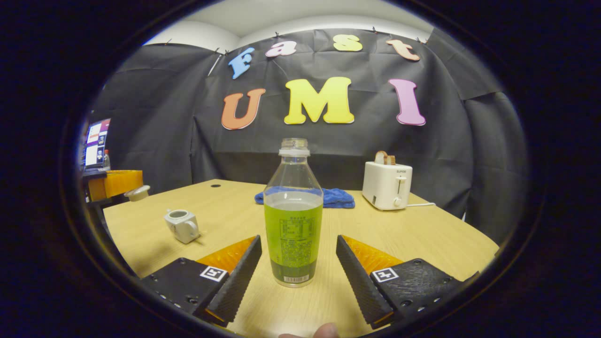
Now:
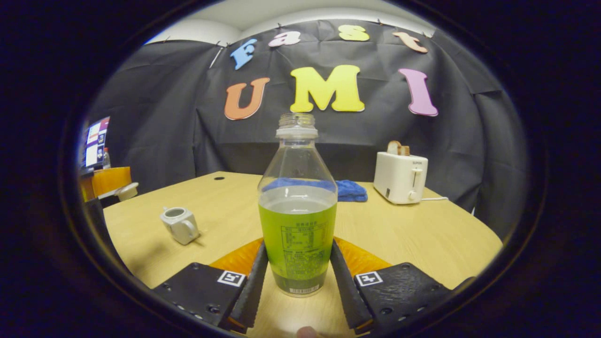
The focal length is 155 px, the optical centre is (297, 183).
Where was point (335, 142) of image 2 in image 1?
[326, 153]
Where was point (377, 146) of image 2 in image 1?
[365, 156]
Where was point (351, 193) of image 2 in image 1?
[339, 200]
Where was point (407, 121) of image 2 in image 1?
[395, 131]
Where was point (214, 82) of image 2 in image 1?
[212, 91]
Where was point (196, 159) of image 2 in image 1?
[192, 166]
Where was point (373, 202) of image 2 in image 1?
[361, 208]
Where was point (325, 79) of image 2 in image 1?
[317, 91]
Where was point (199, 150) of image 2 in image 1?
[196, 158]
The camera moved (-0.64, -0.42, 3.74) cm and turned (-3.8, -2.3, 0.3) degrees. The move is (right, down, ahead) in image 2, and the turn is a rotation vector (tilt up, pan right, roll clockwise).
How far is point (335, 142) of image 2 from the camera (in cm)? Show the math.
Match in image 1: (326, 153)
Lens distortion: too large to triangulate
Depth ≈ 64.0 cm
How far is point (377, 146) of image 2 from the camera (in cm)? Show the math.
Match in image 1: (365, 156)
Lens distortion: too large to triangulate
Depth ≈ 57.4 cm
